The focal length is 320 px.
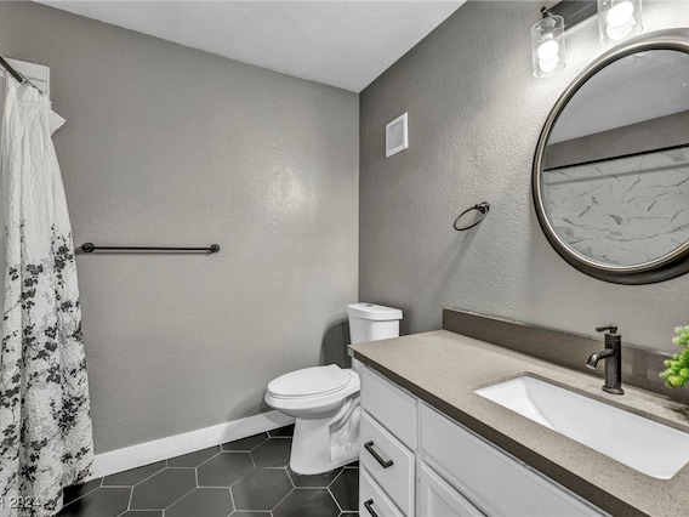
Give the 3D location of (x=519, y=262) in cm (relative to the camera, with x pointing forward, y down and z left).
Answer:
(128, 2, -72)

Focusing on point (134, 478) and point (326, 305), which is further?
point (326, 305)

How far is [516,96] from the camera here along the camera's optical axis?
1.30m

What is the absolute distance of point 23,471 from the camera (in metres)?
1.39

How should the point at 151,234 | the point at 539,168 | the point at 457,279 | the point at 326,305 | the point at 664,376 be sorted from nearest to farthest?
the point at 664,376
the point at 539,168
the point at 457,279
the point at 151,234
the point at 326,305

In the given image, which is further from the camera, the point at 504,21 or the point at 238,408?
the point at 238,408

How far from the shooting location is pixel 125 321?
182cm

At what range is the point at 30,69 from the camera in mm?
1613

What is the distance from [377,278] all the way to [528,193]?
1167 mm

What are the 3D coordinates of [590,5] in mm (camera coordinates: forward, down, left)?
(1044, -851, -829)

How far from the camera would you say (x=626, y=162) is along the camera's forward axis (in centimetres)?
95

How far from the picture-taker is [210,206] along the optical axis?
2013mm

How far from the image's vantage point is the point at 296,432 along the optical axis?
1.79m

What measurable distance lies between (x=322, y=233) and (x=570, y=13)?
1708 millimetres

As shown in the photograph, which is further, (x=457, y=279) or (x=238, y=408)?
(x=238, y=408)

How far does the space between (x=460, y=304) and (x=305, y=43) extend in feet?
5.65

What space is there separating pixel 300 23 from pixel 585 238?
1.74m

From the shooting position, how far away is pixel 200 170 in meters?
1.99

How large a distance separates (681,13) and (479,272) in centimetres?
101

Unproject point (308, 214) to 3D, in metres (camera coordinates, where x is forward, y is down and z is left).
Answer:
(2.29, -0.31, 0.25)

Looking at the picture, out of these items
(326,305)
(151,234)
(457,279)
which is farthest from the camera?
(326,305)

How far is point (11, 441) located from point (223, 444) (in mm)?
1009

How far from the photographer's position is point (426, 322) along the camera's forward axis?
1793 mm
